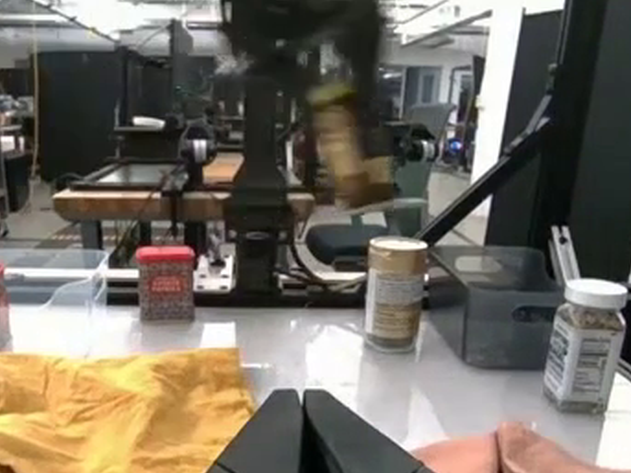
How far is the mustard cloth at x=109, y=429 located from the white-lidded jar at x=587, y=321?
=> 38.9 centimeters
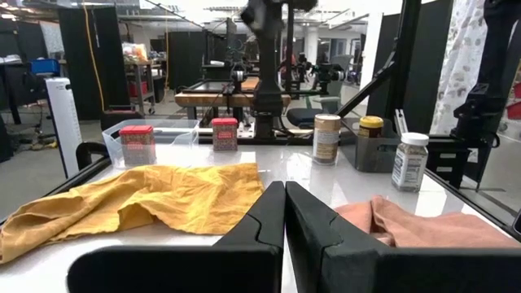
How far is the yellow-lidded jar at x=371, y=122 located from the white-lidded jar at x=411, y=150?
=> 11.2 centimeters
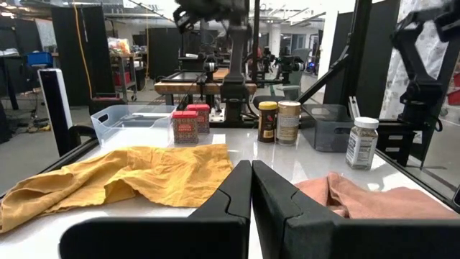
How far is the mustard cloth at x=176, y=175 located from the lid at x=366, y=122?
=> 39.6 centimeters
